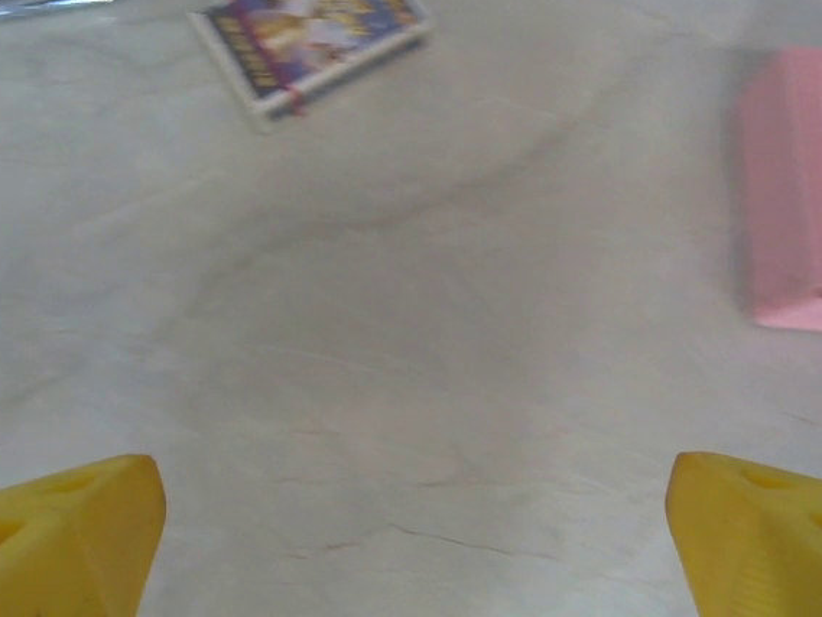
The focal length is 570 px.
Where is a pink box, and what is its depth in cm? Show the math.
Location: (811, 107)
Edge pixels: (809, 49), (809, 330)
Size in pixels = 330 - 49 = 281 px
Real size: about 11.1 cm
Distance = focal length * real size / size in pixels = 570 * 11.1 / 281 = 22.5 cm
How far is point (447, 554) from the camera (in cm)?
20.4
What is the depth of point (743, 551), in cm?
7.4
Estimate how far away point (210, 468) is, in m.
0.211
